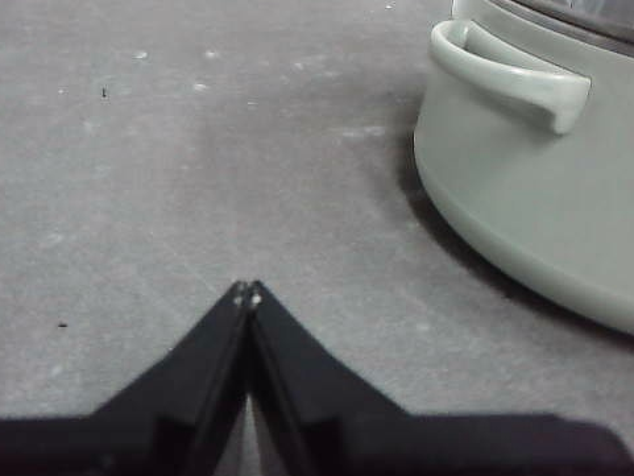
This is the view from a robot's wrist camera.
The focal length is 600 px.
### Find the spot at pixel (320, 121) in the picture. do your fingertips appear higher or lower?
Lower.

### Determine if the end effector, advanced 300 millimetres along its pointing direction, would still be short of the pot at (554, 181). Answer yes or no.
No.

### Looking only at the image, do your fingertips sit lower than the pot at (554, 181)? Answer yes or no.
Yes.

